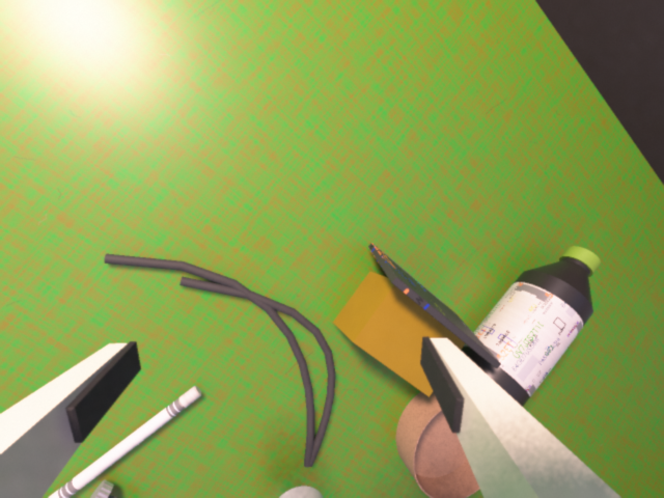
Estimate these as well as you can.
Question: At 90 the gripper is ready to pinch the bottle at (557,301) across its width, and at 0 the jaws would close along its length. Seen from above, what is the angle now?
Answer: About 45 deg.

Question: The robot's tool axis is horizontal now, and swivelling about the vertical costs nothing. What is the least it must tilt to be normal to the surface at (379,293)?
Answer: About 0 deg.

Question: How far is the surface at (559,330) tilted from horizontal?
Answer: About 10 deg.

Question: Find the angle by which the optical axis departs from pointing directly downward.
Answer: About 18 deg.

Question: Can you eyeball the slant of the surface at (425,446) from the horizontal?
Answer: About 0 deg.

